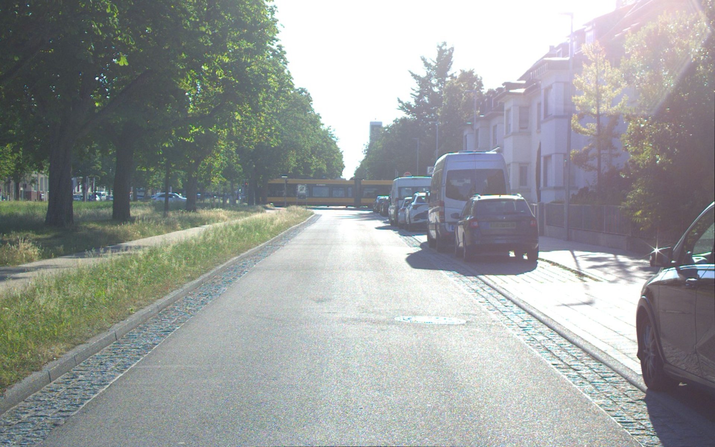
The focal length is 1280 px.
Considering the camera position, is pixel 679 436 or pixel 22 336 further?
pixel 22 336

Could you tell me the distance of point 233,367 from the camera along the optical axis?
36.3 feet

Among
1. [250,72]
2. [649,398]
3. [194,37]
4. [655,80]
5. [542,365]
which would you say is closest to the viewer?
[649,398]

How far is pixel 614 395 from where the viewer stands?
10.3m

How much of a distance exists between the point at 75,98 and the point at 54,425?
25369 mm

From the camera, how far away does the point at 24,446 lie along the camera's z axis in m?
7.76

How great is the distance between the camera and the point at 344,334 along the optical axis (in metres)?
13.8

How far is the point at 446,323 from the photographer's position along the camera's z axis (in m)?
15.3

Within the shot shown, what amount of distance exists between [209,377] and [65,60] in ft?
79.8

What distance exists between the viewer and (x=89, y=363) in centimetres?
1155

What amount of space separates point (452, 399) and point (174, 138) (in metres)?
38.1

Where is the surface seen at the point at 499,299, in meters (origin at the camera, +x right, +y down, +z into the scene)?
(2.18, 1.21, 19.25)

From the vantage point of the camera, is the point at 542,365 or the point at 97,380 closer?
the point at 97,380

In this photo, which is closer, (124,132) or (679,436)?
(679,436)

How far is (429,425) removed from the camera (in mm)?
8578

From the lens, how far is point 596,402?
979 centimetres

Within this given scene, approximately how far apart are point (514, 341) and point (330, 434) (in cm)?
622

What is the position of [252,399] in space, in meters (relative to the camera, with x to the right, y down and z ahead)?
(-0.75, 1.31, 9.38)

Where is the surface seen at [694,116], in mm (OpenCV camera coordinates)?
(6057, -1824, 22793)

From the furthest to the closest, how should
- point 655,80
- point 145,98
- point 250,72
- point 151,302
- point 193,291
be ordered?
point 250,72 → point 145,98 → point 655,80 → point 193,291 → point 151,302

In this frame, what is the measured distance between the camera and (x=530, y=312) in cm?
1737

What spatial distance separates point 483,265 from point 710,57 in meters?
6.80

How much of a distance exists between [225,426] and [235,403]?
32.5 inches
